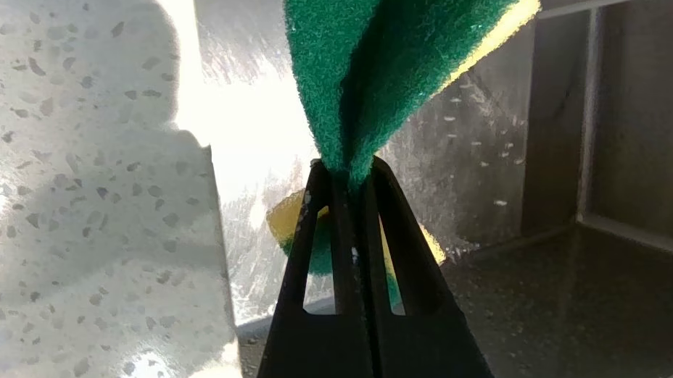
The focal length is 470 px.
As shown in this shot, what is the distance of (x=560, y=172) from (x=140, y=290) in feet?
1.57

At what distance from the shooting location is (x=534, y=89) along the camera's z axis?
1.566 ft

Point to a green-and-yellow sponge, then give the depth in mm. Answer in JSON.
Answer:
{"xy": [394, 32], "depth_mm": 100}

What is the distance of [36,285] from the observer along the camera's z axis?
11.0 cm

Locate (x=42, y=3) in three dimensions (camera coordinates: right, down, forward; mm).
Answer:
(-66, -42, 101)

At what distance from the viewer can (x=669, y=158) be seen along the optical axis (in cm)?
46.9

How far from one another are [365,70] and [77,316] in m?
0.09

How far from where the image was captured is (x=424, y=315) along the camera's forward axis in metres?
0.08

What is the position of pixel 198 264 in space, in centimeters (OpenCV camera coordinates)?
(-3.9, 2.2, 13.1)

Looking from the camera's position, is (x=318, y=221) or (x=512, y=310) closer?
(x=318, y=221)

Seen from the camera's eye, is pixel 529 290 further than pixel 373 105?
Yes

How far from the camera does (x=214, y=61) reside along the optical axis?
0.35m

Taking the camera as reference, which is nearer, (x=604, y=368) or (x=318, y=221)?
(x=318, y=221)

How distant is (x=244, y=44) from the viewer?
361mm

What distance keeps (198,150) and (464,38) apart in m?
0.07

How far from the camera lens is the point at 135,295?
0.12m

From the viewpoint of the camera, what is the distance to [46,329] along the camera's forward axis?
112mm

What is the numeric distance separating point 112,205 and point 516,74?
17.13 inches
